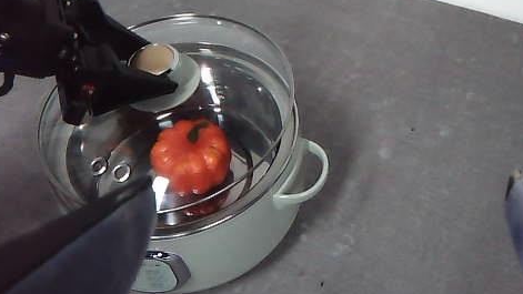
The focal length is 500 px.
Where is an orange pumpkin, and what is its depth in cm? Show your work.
Position in the image: (190, 156)
Opposite edges: (160, 176), (226, 137)
Apparent size = sqrt((226 - 160)**2 + (176 - 137)**2) = 77 px
True size ~ 7.4 cm
Depth = focal length * true size / apparent size = 500 * 7.4 / 77 = 48.1 cm
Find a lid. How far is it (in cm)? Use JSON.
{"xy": [223, 94], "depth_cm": 57.4}
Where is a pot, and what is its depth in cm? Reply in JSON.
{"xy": [234, 243], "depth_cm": 45.3}
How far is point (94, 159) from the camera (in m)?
0.539
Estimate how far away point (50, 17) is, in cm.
38.7
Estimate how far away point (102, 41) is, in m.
0.445
